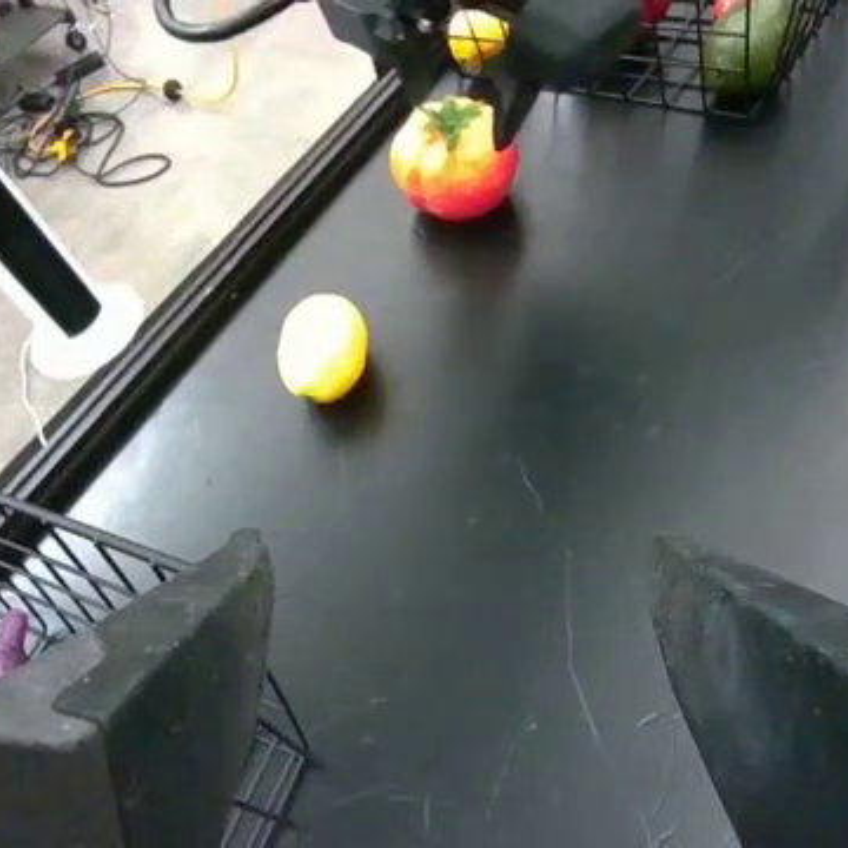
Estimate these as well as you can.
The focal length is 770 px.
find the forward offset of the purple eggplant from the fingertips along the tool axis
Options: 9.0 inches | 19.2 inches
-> 9.0 inches
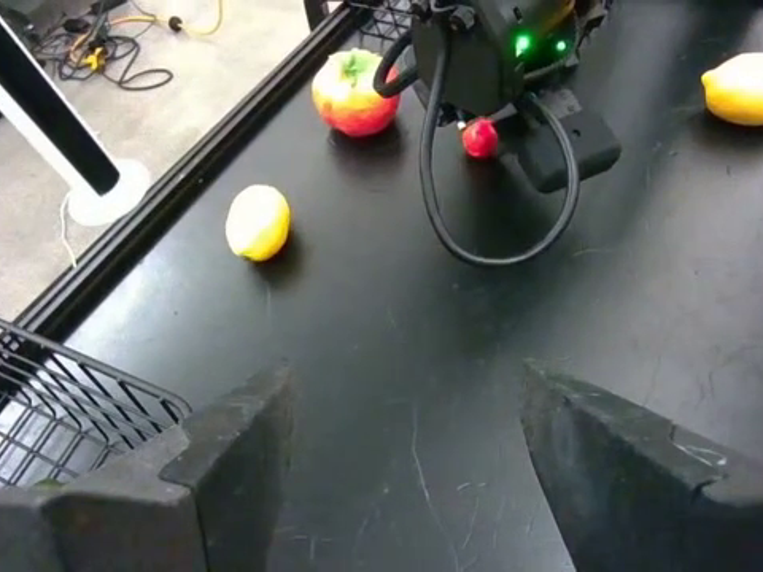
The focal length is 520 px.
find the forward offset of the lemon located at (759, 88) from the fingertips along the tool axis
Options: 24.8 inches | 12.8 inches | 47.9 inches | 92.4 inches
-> 12.8 inches
